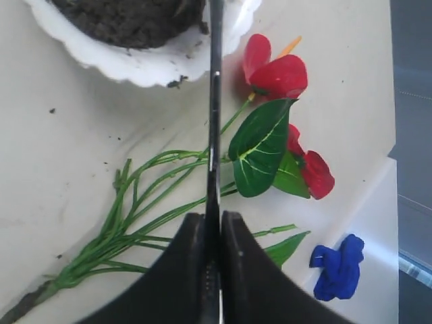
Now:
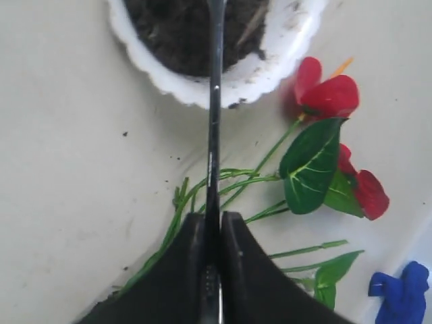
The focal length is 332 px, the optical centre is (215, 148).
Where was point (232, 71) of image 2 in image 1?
[171, 44]
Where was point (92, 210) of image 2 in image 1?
[16, 196]
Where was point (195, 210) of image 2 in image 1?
[138, 194]
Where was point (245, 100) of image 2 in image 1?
[187, 77]
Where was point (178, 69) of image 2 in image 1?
[106, 40]
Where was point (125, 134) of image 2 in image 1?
[52, 111]
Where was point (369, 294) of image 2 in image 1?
[310, 266]
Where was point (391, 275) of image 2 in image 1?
[331, 247]
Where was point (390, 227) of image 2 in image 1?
[334, 204]
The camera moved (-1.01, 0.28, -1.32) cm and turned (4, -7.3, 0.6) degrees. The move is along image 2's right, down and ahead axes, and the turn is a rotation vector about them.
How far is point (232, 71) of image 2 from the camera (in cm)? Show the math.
Match in image 1: (171, 44)
Lens distortion: small
Without the rotation = (171, 44) rotated by (-4, 7.3, -0.6) degrees = (213, 70)
Parallax in x = 213 - 232 = -19 px
Pixels from centre = 213 - 215 = -2 px
Depth = (focal length * move right - pixels from centre * move ahead) / parallax = (332 * (-1.01) - (-2) * (-1.32)) / (-19) = (-335.32 - 2.64) / (-19) = -337.96 / (-19) = 17.8 cm
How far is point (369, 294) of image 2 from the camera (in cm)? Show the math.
Match in image 1: (310, 266)
Lens distortion: small
Without the rotation = (310, 266) rotated by (-4, 7.3, -0.6) degrees = (363, 298)
Parallax in x = 363 - 369 = -6 px, too small to triangulate
Depth ≈ 54.0 cm
